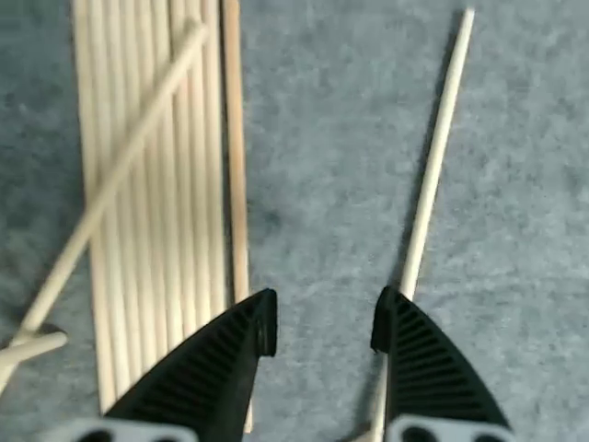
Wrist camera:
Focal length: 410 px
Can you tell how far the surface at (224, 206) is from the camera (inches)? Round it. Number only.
6
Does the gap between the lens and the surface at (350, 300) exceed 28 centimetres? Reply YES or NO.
NO
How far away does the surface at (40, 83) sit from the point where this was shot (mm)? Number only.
153
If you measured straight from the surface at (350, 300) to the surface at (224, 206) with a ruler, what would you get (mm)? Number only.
63
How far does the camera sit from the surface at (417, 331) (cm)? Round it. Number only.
10
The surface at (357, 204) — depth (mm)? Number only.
167
